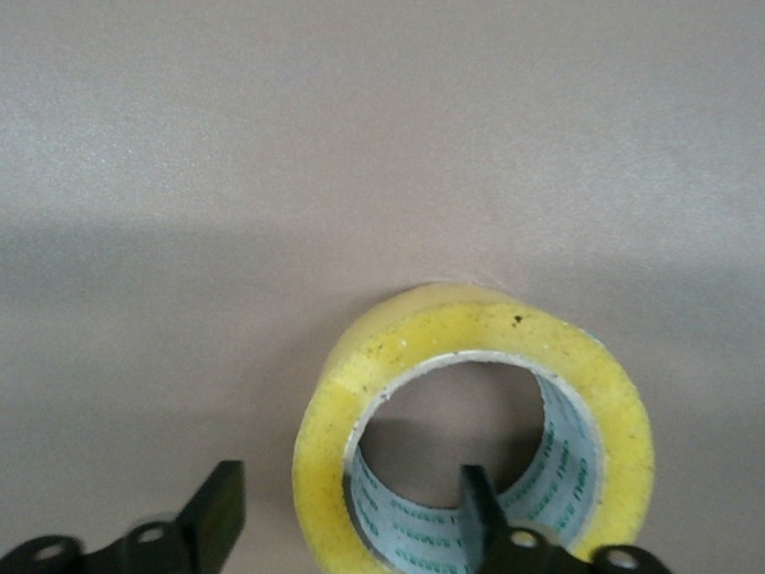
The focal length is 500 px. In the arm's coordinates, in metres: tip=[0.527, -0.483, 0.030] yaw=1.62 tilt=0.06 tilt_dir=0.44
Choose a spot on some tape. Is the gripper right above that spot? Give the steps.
Tape: at (392, 551)
Going straight down, the gripper lands at: (351, 501)
Error right in the image ≈ 0.012 m
Error up in the image ≈ -0.013 m
Image right, in the arm's axes = (cos(yaw), sin(yaw)) = (cos(1.62), sin(1.62)) = (-0.049, 0.999)
Image up, in the arm's axes = (-sin(yaw), cos(yaw)) = (-0.999, -0.049)
Move = error right × image right + error up × image up = 0.012 × (-0.049, 0.999) + (-0.013) × (-0.999, -0.049) = (0.012, 0.013) m
Goal = tip + move = (0.527, -0.483) + (0.012, 0.013) = (0.539, -0.470) m
Distance to move = √(0.012² + 0.013²) = 0.018 m
Lined up (within 0.02 m)? 0.018 < 0.02, so yes
